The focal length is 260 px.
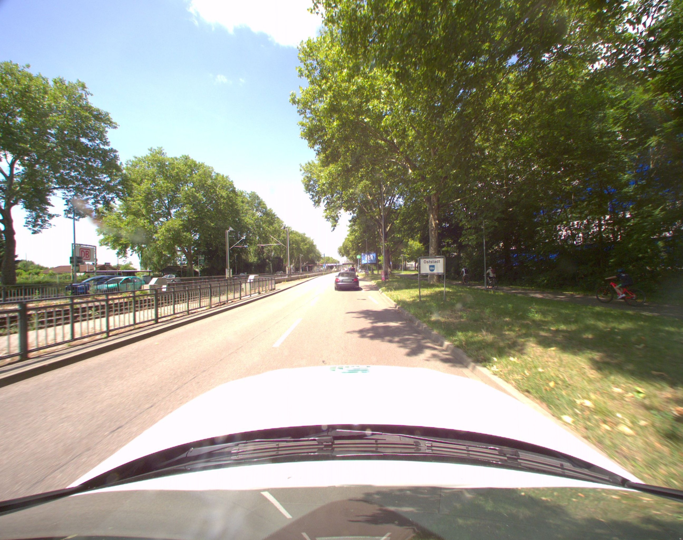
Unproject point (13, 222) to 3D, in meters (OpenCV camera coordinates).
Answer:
(-29.16, -4.01, 22.38)

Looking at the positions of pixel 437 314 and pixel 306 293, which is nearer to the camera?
pixel 437 314

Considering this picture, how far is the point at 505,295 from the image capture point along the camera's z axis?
14425mm

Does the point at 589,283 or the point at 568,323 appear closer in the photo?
the point at 568,323

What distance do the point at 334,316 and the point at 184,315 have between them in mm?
4948

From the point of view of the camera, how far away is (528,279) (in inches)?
977

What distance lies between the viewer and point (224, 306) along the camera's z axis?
10.8m

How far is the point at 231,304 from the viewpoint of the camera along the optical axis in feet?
37.6

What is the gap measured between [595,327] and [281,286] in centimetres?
2078

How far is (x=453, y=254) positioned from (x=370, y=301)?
35712 mm

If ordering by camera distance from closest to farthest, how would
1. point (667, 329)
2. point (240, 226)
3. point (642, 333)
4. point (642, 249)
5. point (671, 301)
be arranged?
1. point (642, 333)
2. point (667, 329)
3. point (671, 301)
4. point (642, 249)
5. point (240, 226)

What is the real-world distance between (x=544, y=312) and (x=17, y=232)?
124 ft

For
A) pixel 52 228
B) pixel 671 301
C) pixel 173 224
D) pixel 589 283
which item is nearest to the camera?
pixel 671 301

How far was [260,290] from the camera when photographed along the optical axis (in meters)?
18.7

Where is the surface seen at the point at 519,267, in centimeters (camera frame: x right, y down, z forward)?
(1560, -9, 2298)

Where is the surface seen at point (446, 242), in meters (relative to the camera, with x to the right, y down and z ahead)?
(17.16, -4.33, 43.77)

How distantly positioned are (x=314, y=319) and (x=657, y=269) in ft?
57.8

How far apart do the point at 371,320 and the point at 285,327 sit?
2514 millimetres

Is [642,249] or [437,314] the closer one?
[437,314]

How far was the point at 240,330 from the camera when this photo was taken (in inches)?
263

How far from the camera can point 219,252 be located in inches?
1998

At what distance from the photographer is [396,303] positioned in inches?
415

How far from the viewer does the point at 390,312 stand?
911cm
